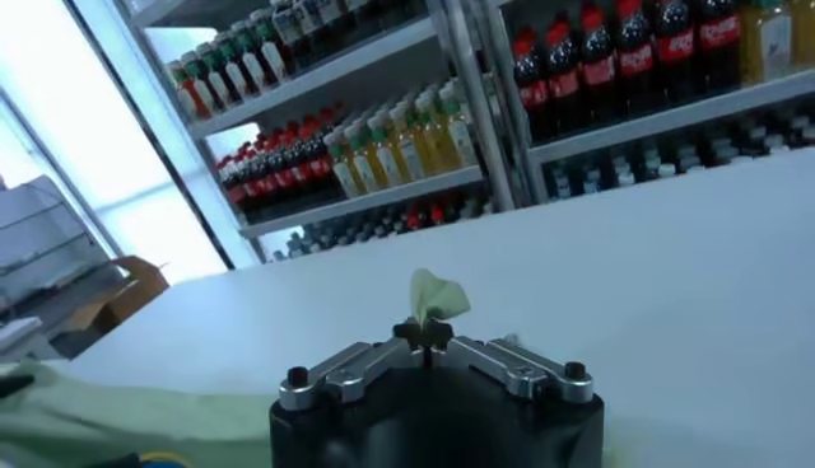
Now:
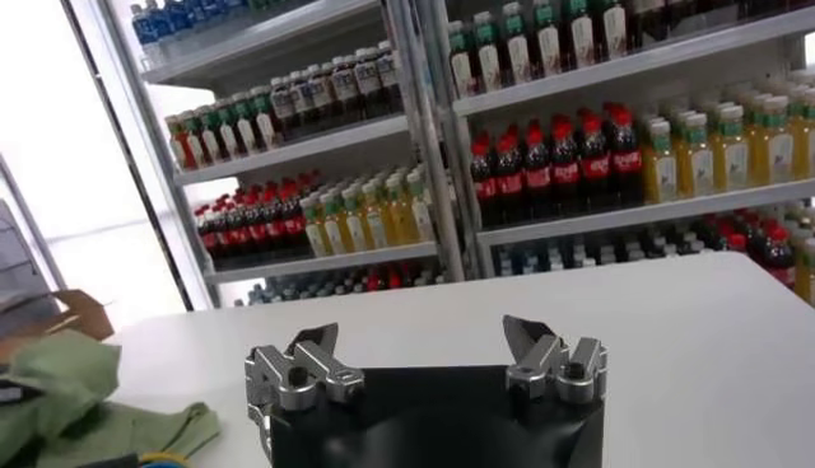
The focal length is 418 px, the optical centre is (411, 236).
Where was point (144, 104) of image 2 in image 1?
[149, 51]
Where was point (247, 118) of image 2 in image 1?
[252, 51]
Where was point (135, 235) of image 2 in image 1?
[172, 197]
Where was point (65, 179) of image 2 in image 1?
[97, 149]
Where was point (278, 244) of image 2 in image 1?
[307, 189]
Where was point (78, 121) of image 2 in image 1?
[93, 86]
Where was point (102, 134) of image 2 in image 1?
[119, 96]
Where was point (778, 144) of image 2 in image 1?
out of view
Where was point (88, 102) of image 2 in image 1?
[98, 63]
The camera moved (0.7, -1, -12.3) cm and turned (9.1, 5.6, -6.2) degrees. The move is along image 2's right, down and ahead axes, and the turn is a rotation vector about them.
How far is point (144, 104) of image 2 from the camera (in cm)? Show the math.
Same point in image 1: (149, 51)
Lens distortion: small
Corrected for the turn = (149, 51) rotated by (-9.1, -5.6, 6.2) degrees = (126, 88)
Shift in x = 126 - 144 = -18 px
Pixels from centre = 126 - 411 = -285 px
Depth = (focal length * move right - pixels from centre * move ahead) / shift = (418 * 0.7 - (-285) * (-12.3)) / (-18) = (292.6 - 3505.5) / (-18) = -3212.9 / (-18) = 178.5 cm
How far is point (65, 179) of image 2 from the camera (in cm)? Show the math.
Same point in image 1: (97, 149)
Lens distortion: small
Corrected for the turn = (97, 149) rotated by (-9.1, -5.6, 6.2) degrees = (47, 175)
Shift in x = 47 - 65 = -18 px
Pixels from centre = 47 - 411 = -364 px
Depth = (focal length * move right - pixels from centre * move ahead) / shift = (418 * 0.7 - (-364) * (-12.3)) / (-18) = (292.6 - 4477.2) / (-18) = -4184.6 / (-18) = 232.5 cm
